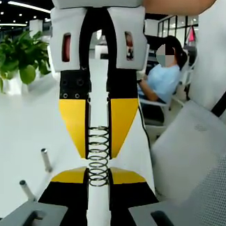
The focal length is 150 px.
the surface at 45,165 observed depth (millimeters): 263
depth of the surface at 77,142 (millimeters): 108
depth at the surface at 18,163 (millimeters): 269
the surface at 77,142 / the surface at 53,82 distance (millimeters): 775
direct distance the surface at 45,165–the surface at 13,110 (millimeters): 332
which nearer the surface at 53,82 or the surface at 70,89: surface at 70,89
front-most of the surface at 13,110, the surface at 167,173: surface at 167,173
